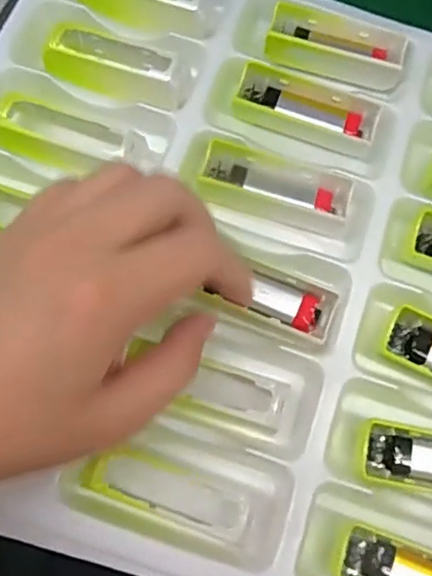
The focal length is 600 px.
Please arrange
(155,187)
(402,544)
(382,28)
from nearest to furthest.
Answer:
(155,187) < (402,544) < (382,28)

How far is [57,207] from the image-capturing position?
8.75 inches

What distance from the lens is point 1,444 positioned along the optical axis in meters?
0.224

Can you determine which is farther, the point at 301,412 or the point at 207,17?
the point at 207,17

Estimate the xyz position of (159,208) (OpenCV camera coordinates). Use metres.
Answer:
(-0.021, -0.030, 0.225)

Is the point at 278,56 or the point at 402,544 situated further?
the point at 278,56

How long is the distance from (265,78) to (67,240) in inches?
6.88

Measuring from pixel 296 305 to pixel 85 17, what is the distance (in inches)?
7.99

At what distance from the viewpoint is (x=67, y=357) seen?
20.2cm

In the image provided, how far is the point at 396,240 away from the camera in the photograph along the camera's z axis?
1.077ft

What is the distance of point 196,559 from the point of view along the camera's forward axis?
0.271 metres

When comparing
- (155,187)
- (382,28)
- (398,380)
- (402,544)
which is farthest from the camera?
(382,28)

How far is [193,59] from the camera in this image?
33.2 centimetres

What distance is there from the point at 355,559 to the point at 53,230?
200mm

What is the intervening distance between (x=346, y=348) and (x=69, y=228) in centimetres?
14.6

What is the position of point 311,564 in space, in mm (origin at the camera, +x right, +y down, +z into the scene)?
(44, 128, 285)

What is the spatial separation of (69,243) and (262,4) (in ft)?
0.751

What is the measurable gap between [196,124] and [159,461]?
6.75 inches

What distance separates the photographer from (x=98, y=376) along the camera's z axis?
0.679 feet

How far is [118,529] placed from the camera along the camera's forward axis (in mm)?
274

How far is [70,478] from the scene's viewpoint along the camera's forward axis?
0.276 meters

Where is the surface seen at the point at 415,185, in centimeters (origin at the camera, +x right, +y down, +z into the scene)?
(11.5, -5.9, 33.9)

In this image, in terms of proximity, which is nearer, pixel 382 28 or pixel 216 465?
pixel 216 465
